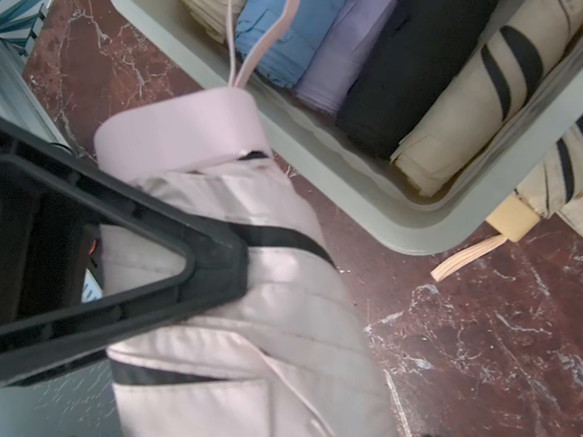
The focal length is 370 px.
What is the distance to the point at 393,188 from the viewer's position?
296mm

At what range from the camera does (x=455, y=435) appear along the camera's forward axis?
33.2 cm

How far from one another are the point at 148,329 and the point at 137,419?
0.066 ft

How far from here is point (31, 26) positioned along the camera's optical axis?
57.1 centimetres

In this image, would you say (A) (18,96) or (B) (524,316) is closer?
(B) (524,316)

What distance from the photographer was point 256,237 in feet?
0.309

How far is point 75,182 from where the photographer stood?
86 millimetres

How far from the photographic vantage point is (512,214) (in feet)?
0.935

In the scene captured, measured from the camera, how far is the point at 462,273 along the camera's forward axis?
0.326 metres

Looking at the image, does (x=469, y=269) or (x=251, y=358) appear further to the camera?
(x=469, y=269)

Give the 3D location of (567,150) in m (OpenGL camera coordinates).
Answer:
(0.176, 0.040, -0.265)

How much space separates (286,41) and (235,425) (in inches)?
9.98

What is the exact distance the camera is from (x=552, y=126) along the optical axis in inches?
6.91

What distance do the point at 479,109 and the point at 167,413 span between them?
25.6 centimetres

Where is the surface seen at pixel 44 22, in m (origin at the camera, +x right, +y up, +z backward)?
(-0.344, 0.253, -0.502)

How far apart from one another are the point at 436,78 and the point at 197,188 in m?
0.250

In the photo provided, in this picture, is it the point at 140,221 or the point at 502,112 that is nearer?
the point at 140,221
